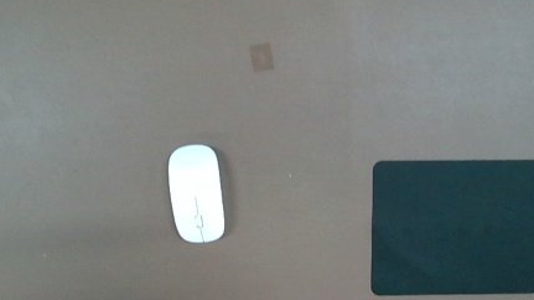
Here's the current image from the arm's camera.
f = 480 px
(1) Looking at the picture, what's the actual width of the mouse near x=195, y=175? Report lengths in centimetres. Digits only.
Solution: 5.8
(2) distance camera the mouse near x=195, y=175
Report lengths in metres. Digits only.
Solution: 0.549
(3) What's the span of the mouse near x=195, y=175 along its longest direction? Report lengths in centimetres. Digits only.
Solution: 11.3
